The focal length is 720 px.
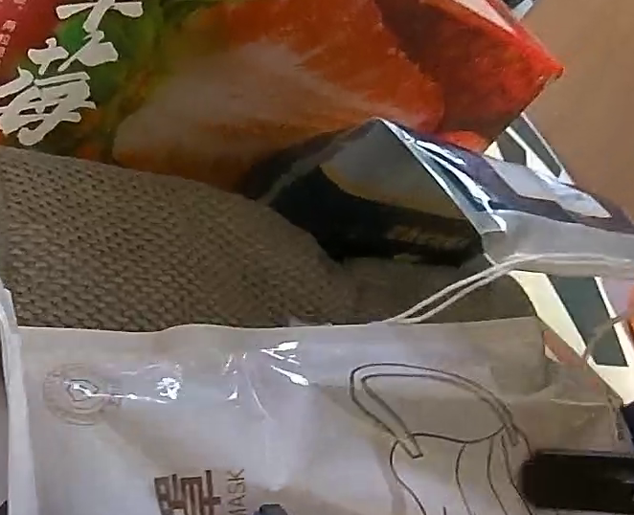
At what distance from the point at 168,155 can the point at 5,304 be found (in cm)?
11.5

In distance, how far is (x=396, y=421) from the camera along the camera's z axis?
19.3 centimetres

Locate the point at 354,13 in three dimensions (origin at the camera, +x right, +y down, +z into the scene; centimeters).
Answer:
(1.7, -9.0, 25.6)

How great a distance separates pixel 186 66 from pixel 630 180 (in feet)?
2.096

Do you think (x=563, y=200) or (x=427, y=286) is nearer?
(x=563, y=200)

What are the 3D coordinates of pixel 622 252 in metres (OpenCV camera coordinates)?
(0.123, -0.005, 0.270)

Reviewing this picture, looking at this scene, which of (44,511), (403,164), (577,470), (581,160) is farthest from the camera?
(581,160)

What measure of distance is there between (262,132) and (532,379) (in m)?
0.141

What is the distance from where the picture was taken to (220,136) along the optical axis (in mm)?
278

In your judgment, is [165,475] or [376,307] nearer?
[165,475]

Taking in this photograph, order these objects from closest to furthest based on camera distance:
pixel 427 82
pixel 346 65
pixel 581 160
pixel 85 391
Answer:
pixel 85 391 → pixel 346 65 → pixel 427 82 → pixel 581 160

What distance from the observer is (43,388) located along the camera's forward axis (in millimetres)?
147

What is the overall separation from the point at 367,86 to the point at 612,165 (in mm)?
560

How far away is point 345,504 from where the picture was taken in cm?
17.1

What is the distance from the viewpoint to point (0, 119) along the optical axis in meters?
0.219

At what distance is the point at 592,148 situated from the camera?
774mm

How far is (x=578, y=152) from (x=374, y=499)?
0.700m

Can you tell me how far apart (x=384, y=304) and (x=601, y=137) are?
58.4 centimetres

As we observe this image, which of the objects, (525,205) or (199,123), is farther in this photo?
(199,123)

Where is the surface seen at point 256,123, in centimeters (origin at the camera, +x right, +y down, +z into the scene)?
(-2.3, -5.3, 28.0)

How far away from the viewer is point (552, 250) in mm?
219

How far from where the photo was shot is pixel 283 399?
6.88 inches

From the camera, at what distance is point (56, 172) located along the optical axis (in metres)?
0.219
